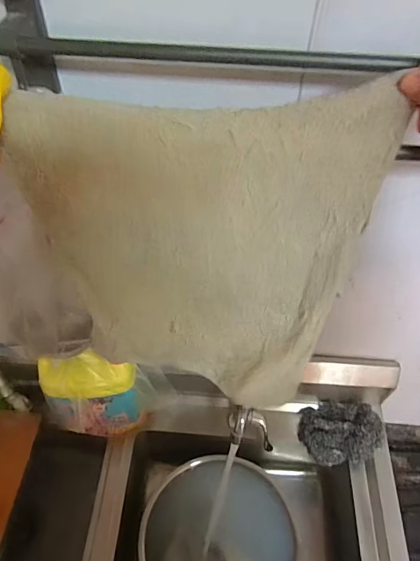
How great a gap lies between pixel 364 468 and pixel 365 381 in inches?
6.18

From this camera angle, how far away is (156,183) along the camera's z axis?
33.8 centimetres

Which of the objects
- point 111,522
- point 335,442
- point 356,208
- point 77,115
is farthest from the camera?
point 335,442

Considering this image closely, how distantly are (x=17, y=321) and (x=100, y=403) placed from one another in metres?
0.202

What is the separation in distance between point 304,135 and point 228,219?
0.091 meters

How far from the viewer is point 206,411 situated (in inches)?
31.86

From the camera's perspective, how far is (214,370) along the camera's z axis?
22.08 inches

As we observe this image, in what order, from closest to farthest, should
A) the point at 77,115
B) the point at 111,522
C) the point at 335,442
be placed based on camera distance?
the point at 77,115, the point at 111,522, the point at 335,442

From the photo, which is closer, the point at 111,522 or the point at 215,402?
the point at 111,522

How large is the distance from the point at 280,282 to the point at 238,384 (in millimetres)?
177

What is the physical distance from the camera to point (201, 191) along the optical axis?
0.347 m

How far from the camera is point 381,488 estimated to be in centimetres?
71.1

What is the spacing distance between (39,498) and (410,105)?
0.876m

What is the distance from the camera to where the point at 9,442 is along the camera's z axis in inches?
28.73

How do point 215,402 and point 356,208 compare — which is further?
point 215,402

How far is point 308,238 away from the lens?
37.8cm

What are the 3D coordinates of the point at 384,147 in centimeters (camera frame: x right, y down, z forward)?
(13.1, -9.9, 32.3)

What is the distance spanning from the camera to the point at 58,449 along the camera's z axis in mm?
832

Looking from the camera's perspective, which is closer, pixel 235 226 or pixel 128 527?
pixel 235 226

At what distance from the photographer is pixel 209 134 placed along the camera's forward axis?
0.325 meters

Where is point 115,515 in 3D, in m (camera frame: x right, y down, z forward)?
(-0.161, 0.402, 0.681)

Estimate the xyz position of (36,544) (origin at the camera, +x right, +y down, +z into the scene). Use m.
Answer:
(-0.331, 0.506, 0.758)

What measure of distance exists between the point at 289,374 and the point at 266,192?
23.4 cm
